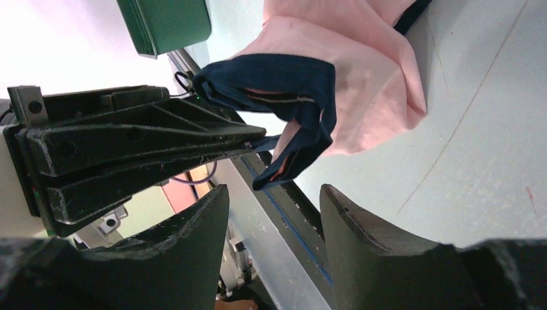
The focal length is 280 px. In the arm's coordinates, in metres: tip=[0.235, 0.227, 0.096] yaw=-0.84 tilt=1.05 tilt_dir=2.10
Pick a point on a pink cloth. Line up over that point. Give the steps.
Pink cloth: pixel (375, 74)
Spot straight below the gripper: (387, 138)
Offset right in the picture ≈ 0.008 m, after correcting for the viewing angle (in raw pixels, the point is left of the landing spot)
Offset up in the picture ≈ 0.056 m
Picture right, in the arm's axes = (cos(yaw), sin(yaw)) = (cos(-0.84), sin(-0.84)) = (0.667, -0.745)
Picture up, in the arm's axes = (-sin(yaw), cos(yaw)) = (0.745, 0.667)
Move = offset right · picture right + offset up · picture up = 0.008 · (0.667, -0.745) + 0.056 · (0.745, 0.667) = (0.047, 0.031) m
New position = tip + move = (0.235, 0.227) + (0.047, 0.031) = (0.282, 0.258) m
Length of the move = √(0.047² + 0.031²) = 0.056 m
Lined up already (within 0.02 m)? 0.056 ≥ 0.02, so no
